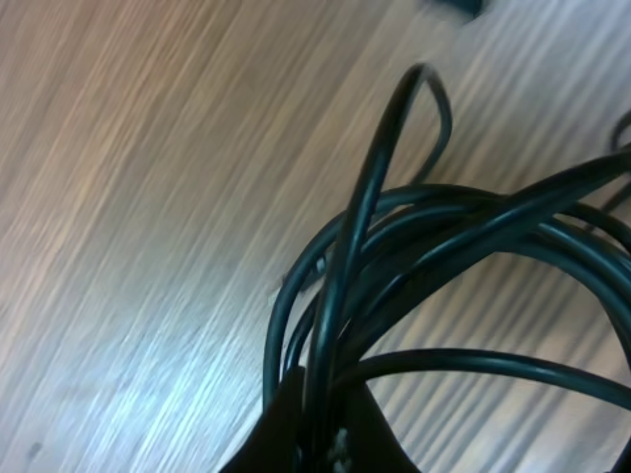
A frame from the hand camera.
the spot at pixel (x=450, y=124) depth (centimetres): 20
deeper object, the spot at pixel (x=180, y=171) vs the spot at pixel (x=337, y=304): spot at pixel (x=180, y=171)
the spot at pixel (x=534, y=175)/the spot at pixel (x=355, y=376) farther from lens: spot at pixel (x=534, y=175)
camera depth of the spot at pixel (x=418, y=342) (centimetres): 20
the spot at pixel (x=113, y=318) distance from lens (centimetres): 22
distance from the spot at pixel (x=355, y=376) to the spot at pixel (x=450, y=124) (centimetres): 15
